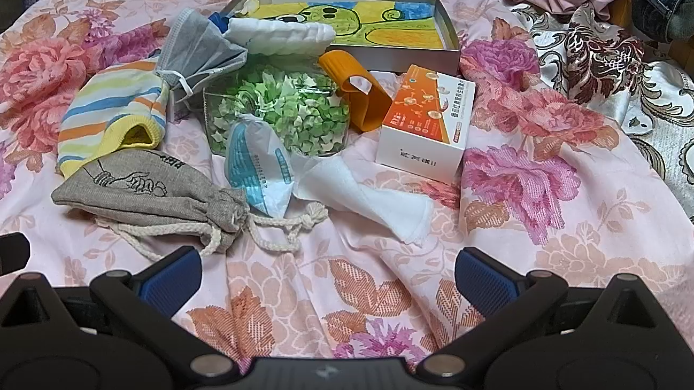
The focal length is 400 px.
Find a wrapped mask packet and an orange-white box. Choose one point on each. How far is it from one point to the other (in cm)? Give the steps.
Wrapped mask packet: at (260, 169), depth ≈ 29.0 cm
Orange-white box: at (425, 126), depth ≈ 34.4 cm
Gap in the image plane ≈ 14.1 cm
Depth gap = 34.4 - 29.0 = 5.4 cm
Straight-line distance = √(gap in the image plane² + depth gap²) = √(14.1² + 5.4²) = 15.1 cm
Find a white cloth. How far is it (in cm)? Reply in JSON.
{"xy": [367, 195], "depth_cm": 27.3}
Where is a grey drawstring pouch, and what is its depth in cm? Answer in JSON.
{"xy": [147, 195], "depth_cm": 25.2}
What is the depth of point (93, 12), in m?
0.481
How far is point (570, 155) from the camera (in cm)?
29.8
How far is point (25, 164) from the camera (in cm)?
29.1
